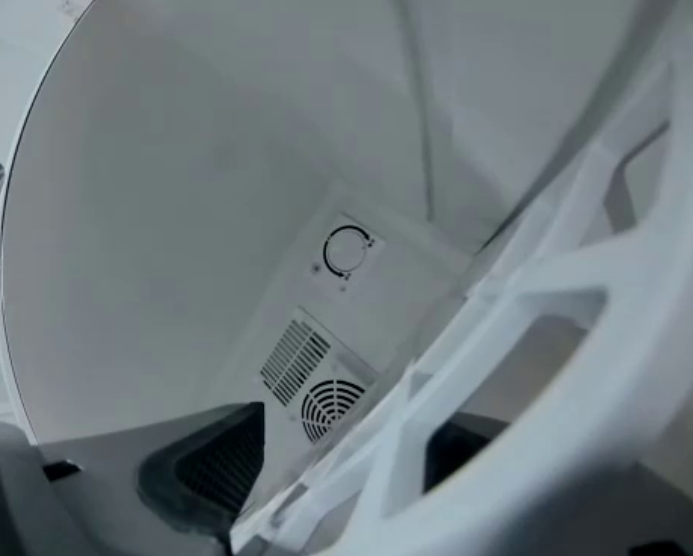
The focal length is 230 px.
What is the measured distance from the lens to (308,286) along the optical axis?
0.678 feet

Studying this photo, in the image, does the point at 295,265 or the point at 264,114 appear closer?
the point at 264,114

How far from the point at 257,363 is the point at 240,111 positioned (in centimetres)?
22.2

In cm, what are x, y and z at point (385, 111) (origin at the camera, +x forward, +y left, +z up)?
(7.1, -1.4, 5.8)

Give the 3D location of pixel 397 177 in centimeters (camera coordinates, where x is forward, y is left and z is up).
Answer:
(11.8, -2.8, 5.4)

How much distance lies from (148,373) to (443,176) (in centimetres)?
24.7

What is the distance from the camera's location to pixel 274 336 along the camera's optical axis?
21.7 centimetres

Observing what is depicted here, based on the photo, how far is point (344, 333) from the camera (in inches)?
7.50

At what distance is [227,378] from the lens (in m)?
0.24

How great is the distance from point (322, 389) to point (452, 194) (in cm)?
17.5

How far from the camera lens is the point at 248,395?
22.6cm

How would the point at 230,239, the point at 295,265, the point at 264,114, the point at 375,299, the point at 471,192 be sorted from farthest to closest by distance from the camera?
1. the point at 295,265
2. the point at 375,299
3. the point at 230,239
4. the point at 264,114
5. the point at 471,192

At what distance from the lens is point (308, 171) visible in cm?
17.0

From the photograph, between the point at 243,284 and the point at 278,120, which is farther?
the point at 243,284

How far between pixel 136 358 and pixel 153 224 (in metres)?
0.11

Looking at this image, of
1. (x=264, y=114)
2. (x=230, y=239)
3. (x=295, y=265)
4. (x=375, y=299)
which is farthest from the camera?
(x=295, y=265)

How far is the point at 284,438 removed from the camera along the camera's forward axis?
20.5 cm

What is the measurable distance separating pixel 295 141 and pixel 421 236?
0.11 metres

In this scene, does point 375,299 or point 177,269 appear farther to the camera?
point 375,299

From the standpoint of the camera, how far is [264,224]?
17.0 centimetres

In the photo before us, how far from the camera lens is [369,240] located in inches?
7.44

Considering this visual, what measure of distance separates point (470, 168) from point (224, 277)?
173 mm

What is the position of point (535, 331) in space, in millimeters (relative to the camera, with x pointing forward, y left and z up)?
(136, -137, -36)
